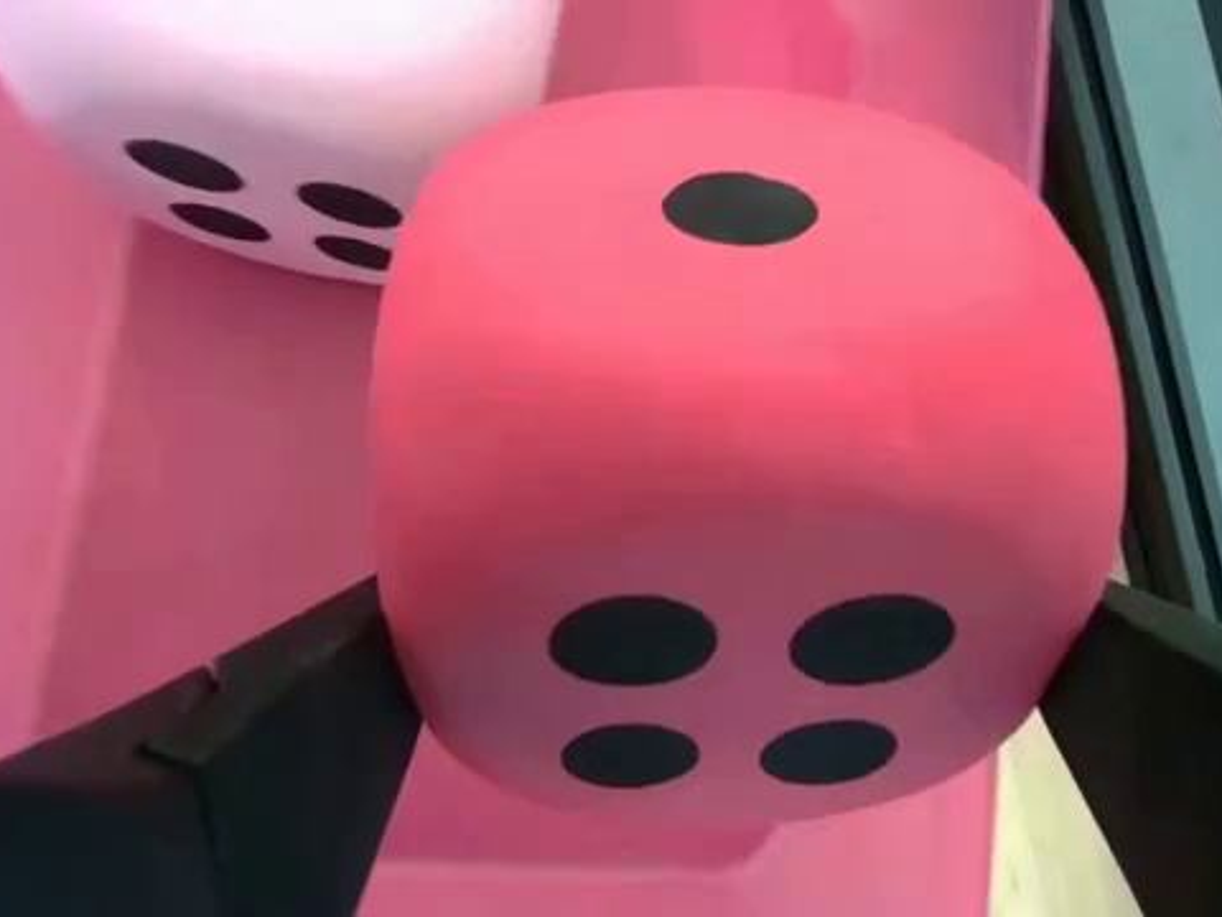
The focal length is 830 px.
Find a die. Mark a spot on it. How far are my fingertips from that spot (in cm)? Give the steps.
Where the fingertips would meet: at (737, 597), depth ≈ 10.9 cm
Die: at (749, 431), depth ≈ 7.2 cm
Ahead = object depth - fingertip depth = 7.2 - 10.9 = -3.7 cm
Right of the fingertips ≈ -0.3 cm
Down from the fingertips ≈ -2.1 cm
Distance = √(ahead² + right² + down²) = √((-3.7)² + (-0.3)² + (-2.1)²) = 4.3 cm
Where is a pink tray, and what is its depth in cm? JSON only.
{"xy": [105, 378], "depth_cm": 17.1}
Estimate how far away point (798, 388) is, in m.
0.07
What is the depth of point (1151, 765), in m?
0.08
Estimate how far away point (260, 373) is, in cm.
17.8
